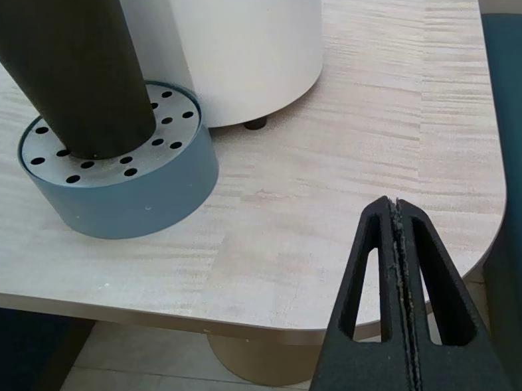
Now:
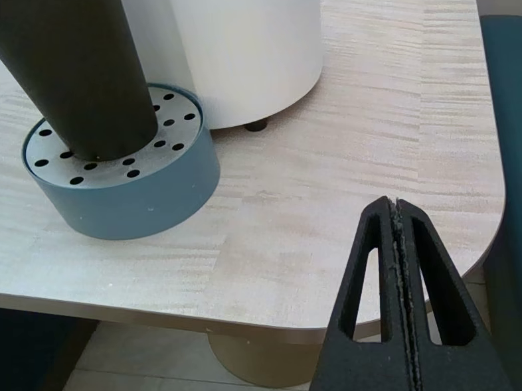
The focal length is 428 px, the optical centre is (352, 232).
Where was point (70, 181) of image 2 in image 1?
[66, 180]
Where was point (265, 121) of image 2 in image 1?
[264, 120]
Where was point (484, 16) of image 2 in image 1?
[486, 14]
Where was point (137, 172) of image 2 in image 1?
[135, 170]
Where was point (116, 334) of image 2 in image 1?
[115, 331]
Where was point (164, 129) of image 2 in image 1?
[162, 127]
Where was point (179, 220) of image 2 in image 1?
[177, 219]
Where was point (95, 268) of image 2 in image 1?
[92, 267]
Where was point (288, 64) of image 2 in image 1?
[288, 61]
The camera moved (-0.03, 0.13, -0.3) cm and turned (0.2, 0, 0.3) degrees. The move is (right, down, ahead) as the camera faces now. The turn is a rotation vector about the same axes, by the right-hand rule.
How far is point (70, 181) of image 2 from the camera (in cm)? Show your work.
Same point in image 1: (66, 180)
Lens distortion: small
Without the rotation = (66, 180) rotated by (-0.2, 0, -0.3) degrees = (66, 183)
Disparity in x = 66 - 70 = -4 px, too small to triangulate
Estimated depth ~ 26.8 cm
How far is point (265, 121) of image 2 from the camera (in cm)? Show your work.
Same point in image 1: (264, 120)
Lens distortion: small
Without the rotation = (264, 120) rotated by (-0.2, 0, -0.3) degrees = (263, 122)
Disparity in x = 263 - 265 = -2 px, too small to triangulate
Estimated depth ~ 38.5 cm
